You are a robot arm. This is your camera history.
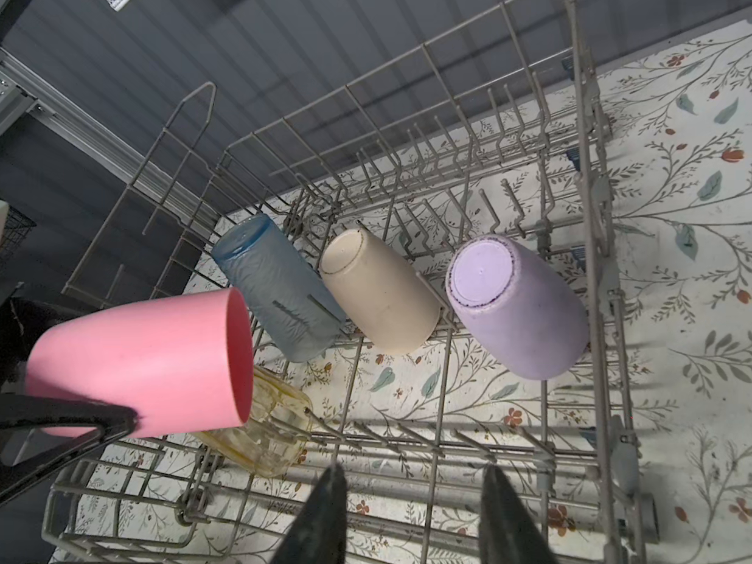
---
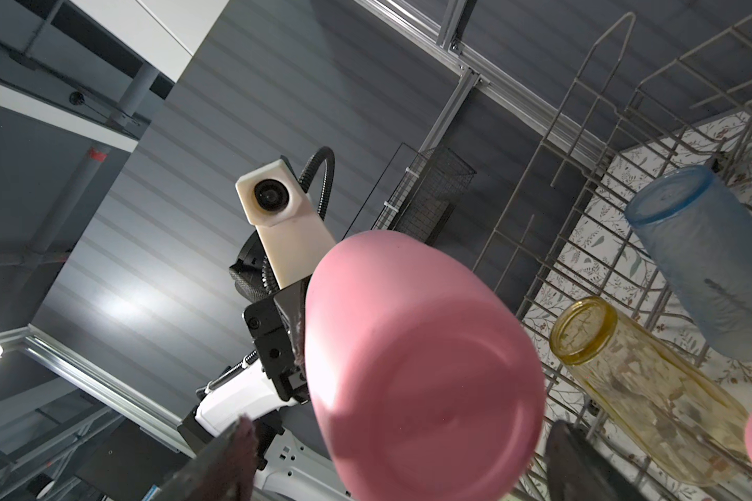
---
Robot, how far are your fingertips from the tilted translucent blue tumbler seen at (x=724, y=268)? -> 0.300 m from the fingertips.
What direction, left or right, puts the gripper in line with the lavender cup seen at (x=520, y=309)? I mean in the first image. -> Confirmed: right.
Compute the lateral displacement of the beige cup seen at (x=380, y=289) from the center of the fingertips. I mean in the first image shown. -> 0.023 m left, roughly.
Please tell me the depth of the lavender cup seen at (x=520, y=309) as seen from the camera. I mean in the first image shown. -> 0.246 m or so.
